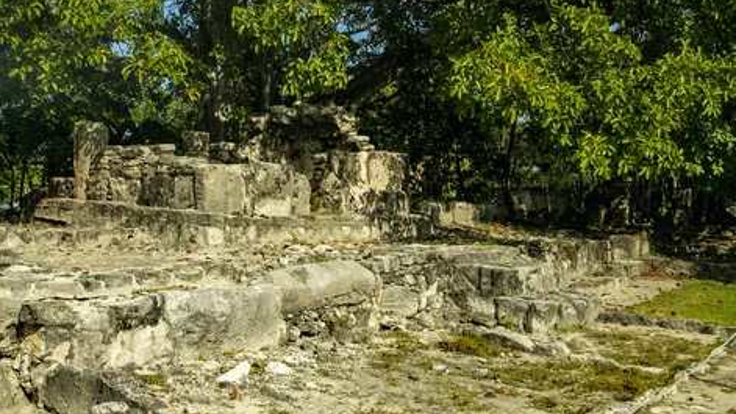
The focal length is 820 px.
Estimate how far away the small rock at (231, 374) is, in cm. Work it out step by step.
Endpoints: (217, 383), (250, 362)
True span ≈ 26.0 cm
Span in the image = sqrt((250 - 217)^2 + (383 - 362)^2) = 39 px
Distance from the camera = focal length * true span / span in the image = 820 * 26.0 / 39 = 546.7 cm
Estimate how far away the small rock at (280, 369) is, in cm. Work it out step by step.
Endpoints: (265, 368), (293, 370)
True span ≈ 20.0 cm
Span in the image = sqrt((293 - 265)^2 + (370 - 368)^2) = 28 px
Distance from the camera = focal length * true span / span in the image = 820 * 20.0 / 28 = 585.7 cm
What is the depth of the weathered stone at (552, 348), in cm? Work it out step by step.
Endpoints: (534, 348), (571, 351)
True span ≈ 30.6 cm
Span in the image = sqrt((571 - 534)^2 + (351 - 348)^2) = 37 px
Distance from the camera = focal length * true span / span in the image = 820 * 30.6 / 37 = 678.2 cm
